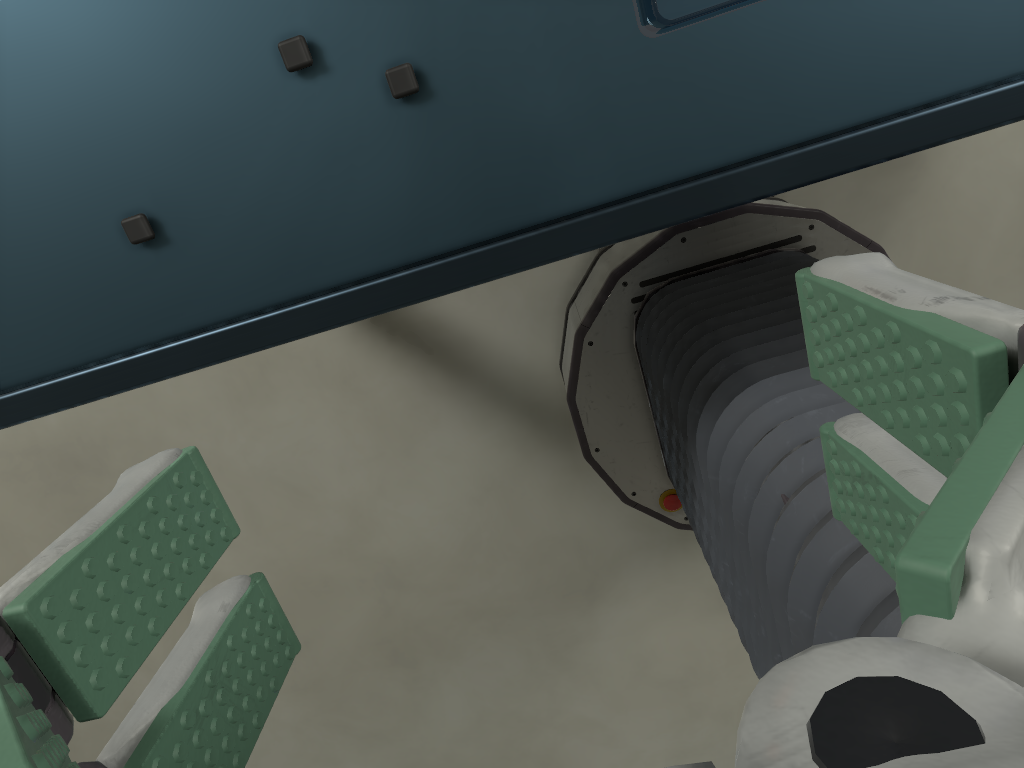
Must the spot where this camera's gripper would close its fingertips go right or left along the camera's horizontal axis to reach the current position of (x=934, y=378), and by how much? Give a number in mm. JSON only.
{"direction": "right", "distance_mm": 48}

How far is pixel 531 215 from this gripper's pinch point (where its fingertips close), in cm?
34.9

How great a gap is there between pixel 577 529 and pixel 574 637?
31.0cm

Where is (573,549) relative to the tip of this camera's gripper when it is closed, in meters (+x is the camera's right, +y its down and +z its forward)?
(0.141, 0.366, 1.410)

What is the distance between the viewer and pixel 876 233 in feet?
4.187

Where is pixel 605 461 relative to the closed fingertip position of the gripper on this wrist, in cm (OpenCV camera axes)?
(16.3, 11.8, 103.8)

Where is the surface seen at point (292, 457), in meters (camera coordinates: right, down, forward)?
(-0.483, 0.162, 1.459)

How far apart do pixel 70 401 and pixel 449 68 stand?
0.357 m

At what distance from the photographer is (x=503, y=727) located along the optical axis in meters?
1.736

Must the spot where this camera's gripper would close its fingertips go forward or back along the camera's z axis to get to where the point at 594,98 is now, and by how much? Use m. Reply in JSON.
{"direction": "forward", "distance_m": 0.296}

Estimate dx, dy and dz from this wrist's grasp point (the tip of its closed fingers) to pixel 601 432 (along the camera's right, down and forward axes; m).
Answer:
(0.153, 0.066, 1.019)

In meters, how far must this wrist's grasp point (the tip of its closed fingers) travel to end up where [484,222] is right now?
0.349

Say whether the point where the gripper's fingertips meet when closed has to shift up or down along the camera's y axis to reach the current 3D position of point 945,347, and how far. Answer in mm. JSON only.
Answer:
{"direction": "up", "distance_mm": 22}

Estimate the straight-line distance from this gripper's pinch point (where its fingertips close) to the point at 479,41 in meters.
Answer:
0.368

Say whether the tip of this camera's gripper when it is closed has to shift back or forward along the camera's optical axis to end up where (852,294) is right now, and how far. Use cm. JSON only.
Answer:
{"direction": "back", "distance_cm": 3.3}

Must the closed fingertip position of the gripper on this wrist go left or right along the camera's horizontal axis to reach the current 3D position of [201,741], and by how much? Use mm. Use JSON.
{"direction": "left", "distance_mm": 51}

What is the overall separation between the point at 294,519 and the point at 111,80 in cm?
122.8

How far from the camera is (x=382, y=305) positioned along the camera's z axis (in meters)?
0.453

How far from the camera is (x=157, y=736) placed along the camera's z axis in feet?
0.325

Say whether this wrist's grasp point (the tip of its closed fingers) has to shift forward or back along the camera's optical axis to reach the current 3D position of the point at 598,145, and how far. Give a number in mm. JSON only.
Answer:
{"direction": "forward", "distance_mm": 306}
